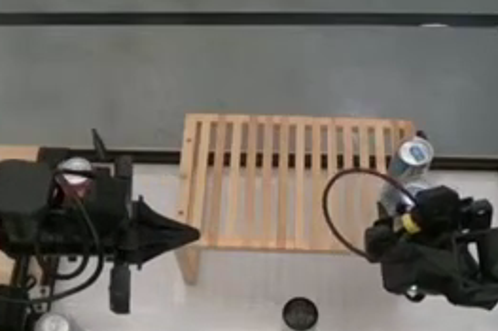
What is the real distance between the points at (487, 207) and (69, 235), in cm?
54.1
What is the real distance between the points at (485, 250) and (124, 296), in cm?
41.1
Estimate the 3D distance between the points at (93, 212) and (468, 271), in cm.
42.8
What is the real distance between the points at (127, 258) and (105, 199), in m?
0.08
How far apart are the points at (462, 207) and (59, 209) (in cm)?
52.8
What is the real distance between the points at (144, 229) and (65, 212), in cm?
8.5
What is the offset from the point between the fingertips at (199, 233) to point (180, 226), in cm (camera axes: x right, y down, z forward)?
-2.0, -0.8, -1.0
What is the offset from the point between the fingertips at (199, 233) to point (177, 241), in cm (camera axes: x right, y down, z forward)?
-2.4, 0.9, -1.3
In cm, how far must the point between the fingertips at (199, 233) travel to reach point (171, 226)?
3.5
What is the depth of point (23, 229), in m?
0.59
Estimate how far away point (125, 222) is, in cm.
68.1
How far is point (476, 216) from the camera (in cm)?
81.9
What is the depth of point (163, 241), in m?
0.67
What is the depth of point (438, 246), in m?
0.78
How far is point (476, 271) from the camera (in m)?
0.74
